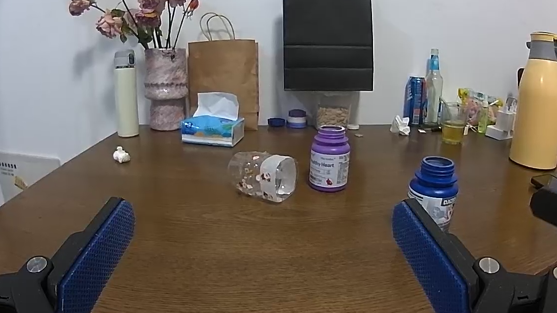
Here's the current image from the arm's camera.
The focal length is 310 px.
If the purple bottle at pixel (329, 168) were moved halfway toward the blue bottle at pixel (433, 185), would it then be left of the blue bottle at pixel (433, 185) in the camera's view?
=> yes
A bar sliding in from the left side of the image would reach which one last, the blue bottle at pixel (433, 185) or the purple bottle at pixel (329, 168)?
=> the blue bottle
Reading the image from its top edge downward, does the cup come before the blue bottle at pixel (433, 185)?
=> yes
